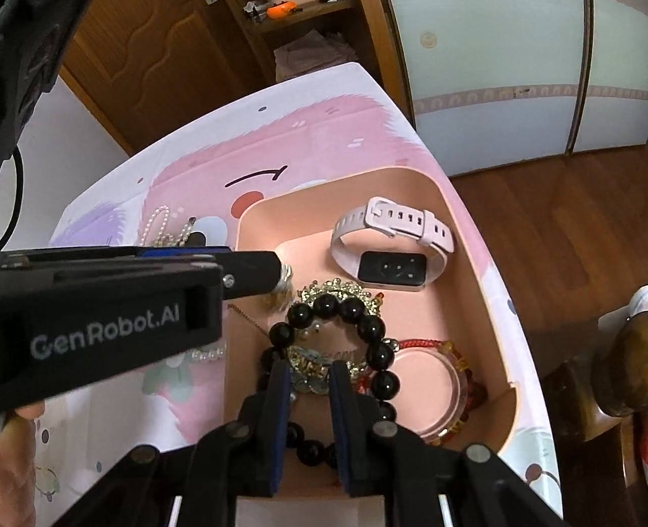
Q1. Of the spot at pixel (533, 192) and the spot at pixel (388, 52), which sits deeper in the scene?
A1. spot at pixel (533, 192)

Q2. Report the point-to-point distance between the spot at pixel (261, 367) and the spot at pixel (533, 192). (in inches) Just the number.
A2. 47.6

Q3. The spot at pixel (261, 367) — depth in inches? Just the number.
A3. 6.6

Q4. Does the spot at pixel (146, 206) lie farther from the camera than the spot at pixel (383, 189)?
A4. yes

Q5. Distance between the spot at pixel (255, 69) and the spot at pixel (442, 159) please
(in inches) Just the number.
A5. 35.7

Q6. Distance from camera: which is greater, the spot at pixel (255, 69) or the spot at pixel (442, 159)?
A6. spot at pixel (255, 69)

